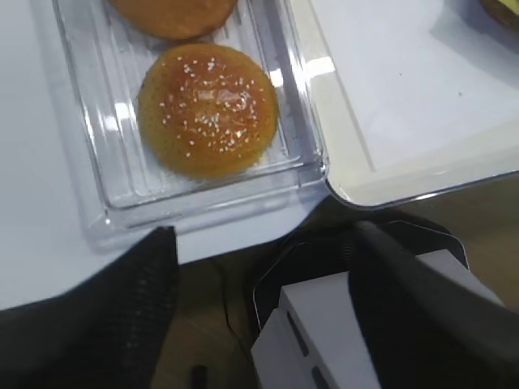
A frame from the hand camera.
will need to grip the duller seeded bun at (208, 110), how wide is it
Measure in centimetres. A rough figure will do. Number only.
9

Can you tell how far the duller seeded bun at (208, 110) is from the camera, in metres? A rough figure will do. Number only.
0.22

